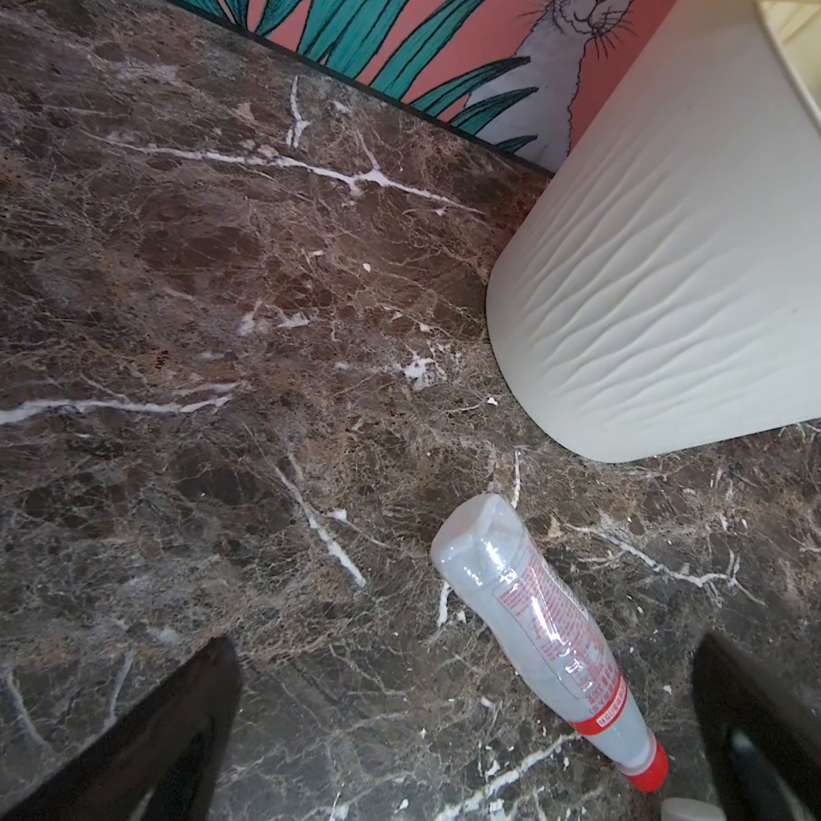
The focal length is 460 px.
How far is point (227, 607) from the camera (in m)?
0.24
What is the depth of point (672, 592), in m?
0.38
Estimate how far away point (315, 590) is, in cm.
26.1
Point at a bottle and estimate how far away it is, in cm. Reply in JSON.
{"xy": [486, 557], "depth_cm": 24.9}
